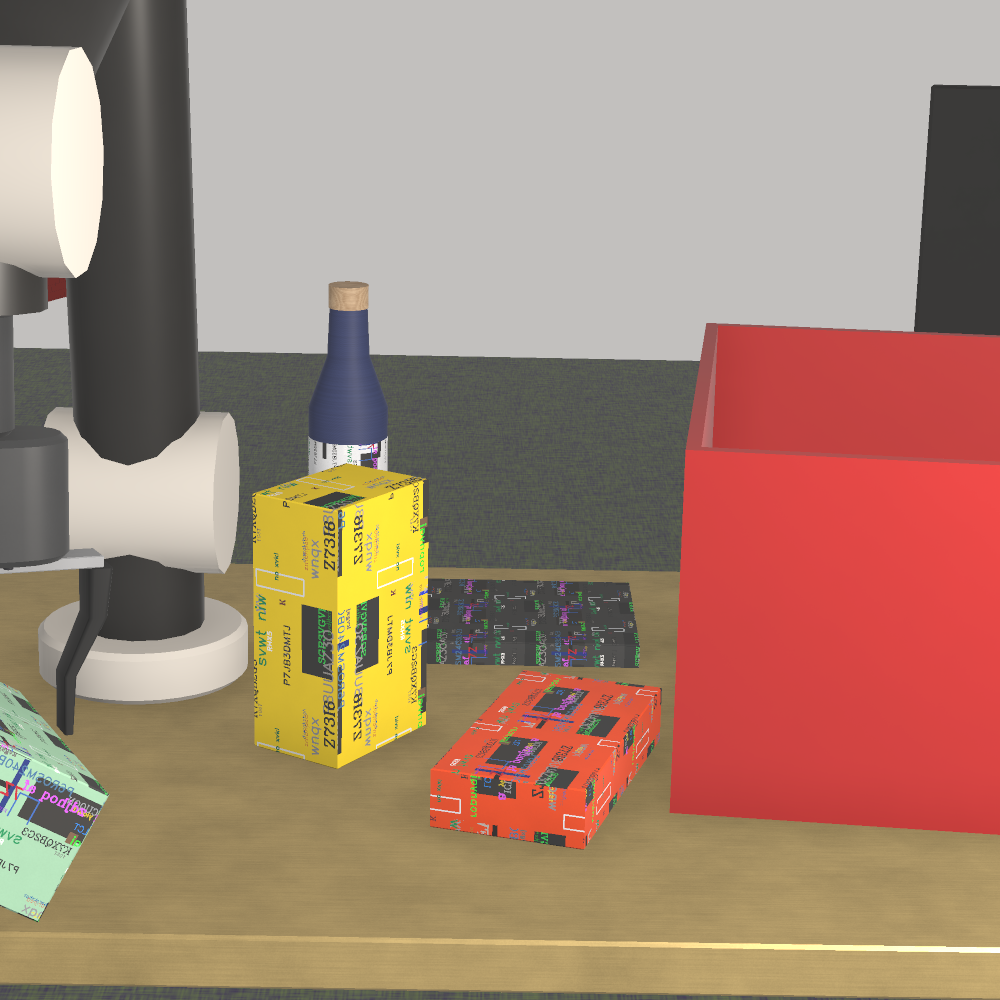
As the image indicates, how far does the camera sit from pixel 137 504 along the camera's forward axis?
146.1 centimetres

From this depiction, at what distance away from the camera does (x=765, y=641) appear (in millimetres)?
1295

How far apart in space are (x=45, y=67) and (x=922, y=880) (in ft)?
2.091

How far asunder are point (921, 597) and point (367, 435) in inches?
21.57

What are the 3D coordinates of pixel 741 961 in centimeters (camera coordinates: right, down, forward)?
(12.5, 23.8, 117.0)

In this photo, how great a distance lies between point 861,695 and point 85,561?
1.504ft

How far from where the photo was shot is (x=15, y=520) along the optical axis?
1.073m

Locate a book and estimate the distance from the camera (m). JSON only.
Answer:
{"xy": [531, 623], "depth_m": 1.608}

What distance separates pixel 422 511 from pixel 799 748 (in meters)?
0.280

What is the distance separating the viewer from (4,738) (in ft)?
3.401

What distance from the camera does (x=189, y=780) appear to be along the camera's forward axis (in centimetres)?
136.2

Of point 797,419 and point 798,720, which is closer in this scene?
point 798,720

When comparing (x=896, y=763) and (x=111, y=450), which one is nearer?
(x=896, y=763)

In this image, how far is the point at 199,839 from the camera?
4.199 feet

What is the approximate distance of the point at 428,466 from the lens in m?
4.995

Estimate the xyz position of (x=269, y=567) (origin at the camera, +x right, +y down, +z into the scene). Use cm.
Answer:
(-14.0, 4.1, 137.9)

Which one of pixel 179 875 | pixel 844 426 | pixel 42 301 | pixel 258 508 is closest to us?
pixel 42 301

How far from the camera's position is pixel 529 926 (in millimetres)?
1183
